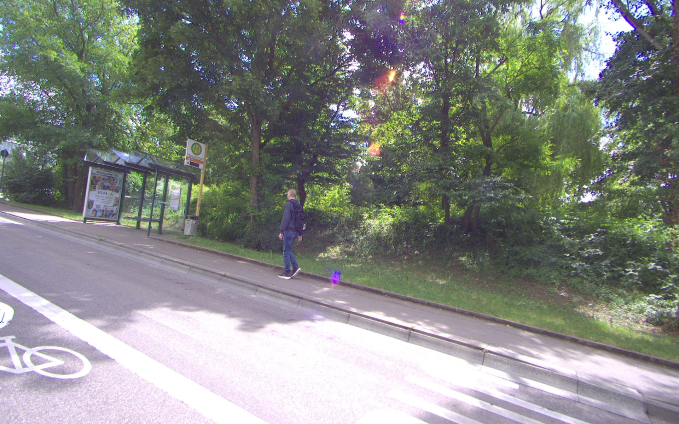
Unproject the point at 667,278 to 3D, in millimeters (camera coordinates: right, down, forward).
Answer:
(8758, 1463, 9368)

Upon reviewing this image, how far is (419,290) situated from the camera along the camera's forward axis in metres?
7.98

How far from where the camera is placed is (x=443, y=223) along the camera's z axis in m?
14.3

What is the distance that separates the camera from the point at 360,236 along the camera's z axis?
14.7 m

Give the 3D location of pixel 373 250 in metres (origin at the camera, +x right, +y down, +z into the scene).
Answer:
(1.27, 1.06, 13.40)

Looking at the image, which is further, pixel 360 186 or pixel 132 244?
pixel 360 186

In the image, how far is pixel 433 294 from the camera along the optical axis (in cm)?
778

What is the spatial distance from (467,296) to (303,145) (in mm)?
9802

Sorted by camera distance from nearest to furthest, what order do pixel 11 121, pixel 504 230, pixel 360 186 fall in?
pixel 504 230 → pixel 11 121 → pixel 360 186

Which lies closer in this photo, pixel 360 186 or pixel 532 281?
pixel 532 281

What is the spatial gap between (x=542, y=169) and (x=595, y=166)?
10455 millimetres

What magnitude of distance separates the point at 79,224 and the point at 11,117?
7.34m

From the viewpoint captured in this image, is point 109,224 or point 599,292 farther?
point 109,224

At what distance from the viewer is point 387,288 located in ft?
25.2

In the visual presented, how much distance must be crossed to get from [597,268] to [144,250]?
12.4 metres

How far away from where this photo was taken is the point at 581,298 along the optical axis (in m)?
9.08

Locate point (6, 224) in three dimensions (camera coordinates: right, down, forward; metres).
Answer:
(-10.92, 0.09, 11.38)

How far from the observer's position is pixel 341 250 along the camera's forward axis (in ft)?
45.4

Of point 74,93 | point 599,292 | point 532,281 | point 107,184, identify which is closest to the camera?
point 599,292

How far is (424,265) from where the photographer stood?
1171cm

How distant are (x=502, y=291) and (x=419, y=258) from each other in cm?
313

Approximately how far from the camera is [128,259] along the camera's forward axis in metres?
8.32

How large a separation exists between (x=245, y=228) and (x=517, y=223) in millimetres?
10347
